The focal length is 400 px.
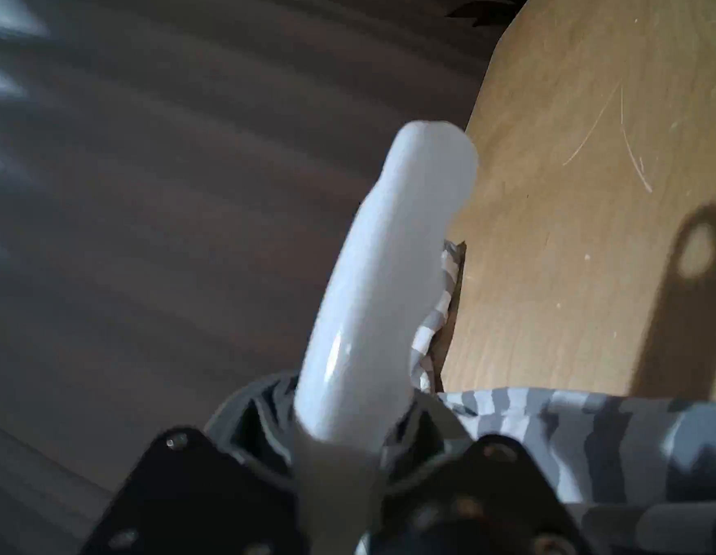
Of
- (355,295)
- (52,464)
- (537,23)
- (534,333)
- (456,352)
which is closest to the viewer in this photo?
(355,295)

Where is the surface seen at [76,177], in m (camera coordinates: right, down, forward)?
(-0.763, -0.267, 0.969)

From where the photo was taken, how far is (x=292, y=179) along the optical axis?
3.289 ft

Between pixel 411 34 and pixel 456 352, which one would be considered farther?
pixel 411 34

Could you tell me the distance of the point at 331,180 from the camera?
1.01 metres

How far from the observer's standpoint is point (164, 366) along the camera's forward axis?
0.98m

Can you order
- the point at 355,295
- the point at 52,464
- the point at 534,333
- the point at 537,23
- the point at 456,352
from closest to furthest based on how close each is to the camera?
1. the point at 355,295
2. the point at 534,333
3. the point at 456,352
4. the point at 537,23
5. the point at 52,464

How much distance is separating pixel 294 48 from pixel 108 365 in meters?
0.97

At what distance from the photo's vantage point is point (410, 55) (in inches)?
40.48

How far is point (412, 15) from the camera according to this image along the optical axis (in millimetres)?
1034

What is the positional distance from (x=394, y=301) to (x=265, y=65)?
1105 mm

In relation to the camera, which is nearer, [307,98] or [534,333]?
[534,333]

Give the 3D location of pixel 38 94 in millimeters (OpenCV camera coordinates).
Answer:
(-924, -524, 961)

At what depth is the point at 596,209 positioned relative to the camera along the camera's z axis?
0.16 meters

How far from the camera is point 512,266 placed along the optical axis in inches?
8.54

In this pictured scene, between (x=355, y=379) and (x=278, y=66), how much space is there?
1.11 metres

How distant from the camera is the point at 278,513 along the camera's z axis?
0.06m

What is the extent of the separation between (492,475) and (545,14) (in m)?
0.39

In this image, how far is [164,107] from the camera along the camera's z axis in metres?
0.97

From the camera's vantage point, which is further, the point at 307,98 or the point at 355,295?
the point at 307,98

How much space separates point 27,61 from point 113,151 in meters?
0.46

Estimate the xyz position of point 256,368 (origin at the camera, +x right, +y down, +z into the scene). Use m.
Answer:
(-0.258, 0.234, 1.003)

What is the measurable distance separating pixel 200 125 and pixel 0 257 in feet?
2.25
